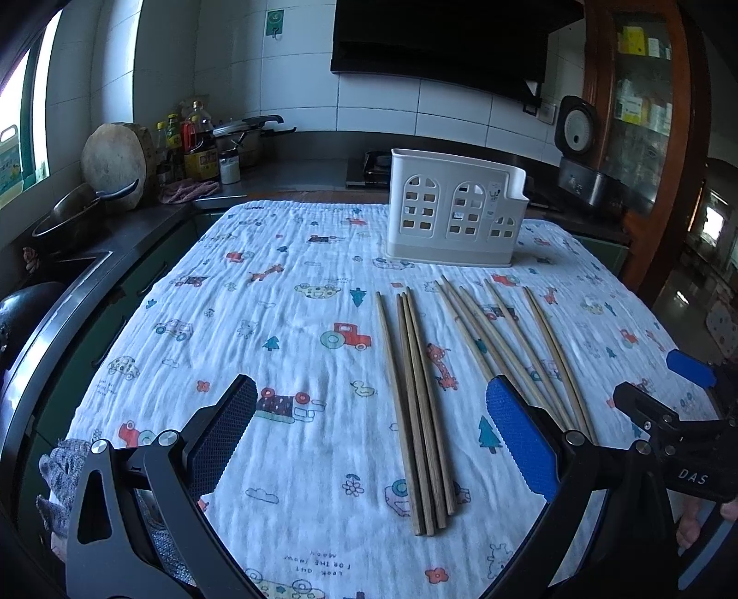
### Please identify which of pixel (513, 340) and pixel (554, 390) is nearest the camera. Return JSON.
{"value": "pixel (554, 390)"}

### Quick one: pixel (408, 255) nearer the lens than pixel (568, 155)? Return JSON.
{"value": true}

### Which object lies further away from the lens, pixel (159, 193) or pixel (534, 282)? Return JSON.
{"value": "pixel (159, 193)"}

### Looking at this photo, what's the depth of pixel (335, 243)? Answer in millimeters. Return JSON.
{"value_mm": 423}

### how far away is pixel (159, 193) from pixel (568, 155)
Answer in millimeters. Return JSON.
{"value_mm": 1573}

### Estimate how far pixel (534, 282) lies from pixel (554, 390) in the physical scene. Answer in millimeters. Return JSON.
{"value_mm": 204}

### what's the real distance pixel (408, 255) to pixel (513, 340)
Answer in millimeters. Return JSON.
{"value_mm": 185}

